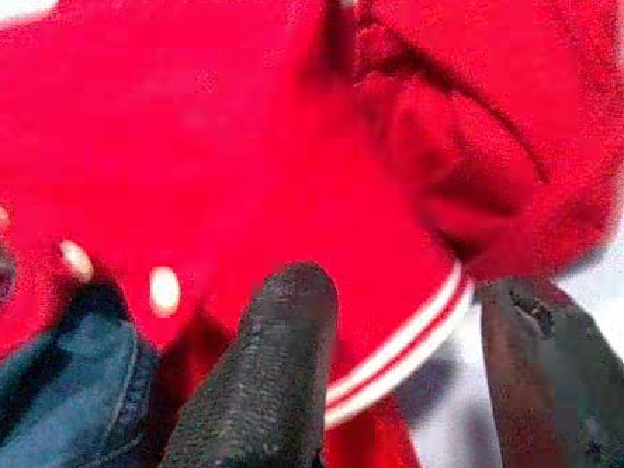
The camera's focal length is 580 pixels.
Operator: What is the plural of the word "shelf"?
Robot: Shelves
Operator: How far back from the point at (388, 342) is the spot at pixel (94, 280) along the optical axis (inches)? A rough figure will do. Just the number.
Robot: 2
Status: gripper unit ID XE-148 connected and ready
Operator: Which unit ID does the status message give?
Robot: XE-148
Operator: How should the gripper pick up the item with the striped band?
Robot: Pinch a fold gently, without pulling hard
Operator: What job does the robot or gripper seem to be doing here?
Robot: Handling clothes, perhaps folding or sorting them
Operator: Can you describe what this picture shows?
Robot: Two dark gripper fingers reach over a bright red garment with a white-striped band and pale round fasteners, with some blue fabric at the lower left and a pale surface at the right.
